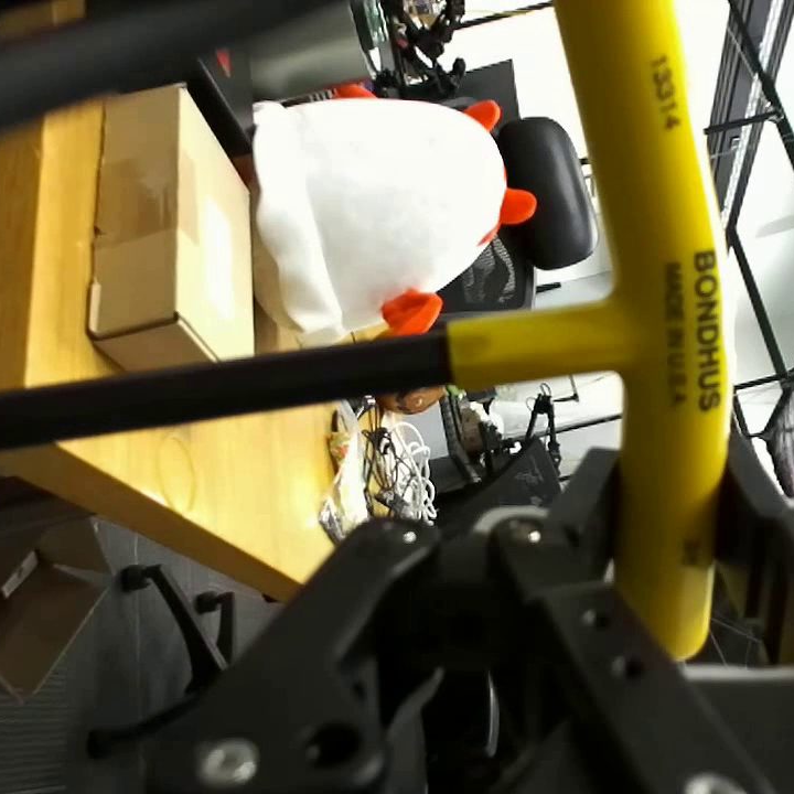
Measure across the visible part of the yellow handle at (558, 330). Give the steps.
Actual span: about 4.2 cm
Opposite edges: (448, 335), (723, 325)
Span in pixels = sqrt((723 - 448)^2 + (335 - 325)^2) = 275 px
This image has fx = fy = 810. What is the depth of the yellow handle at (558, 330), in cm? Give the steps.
Depth = focal length * actual span / span in pixels = 810 * 4.2 / 275 = 12.4 cm
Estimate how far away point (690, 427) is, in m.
0.13
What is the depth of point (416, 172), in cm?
58.1
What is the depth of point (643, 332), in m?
0.12
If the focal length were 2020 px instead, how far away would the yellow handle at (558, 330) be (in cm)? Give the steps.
Depth = focal length * actual span / span in pixels = 2020 * 4.2 / 275 = 30.9 cm
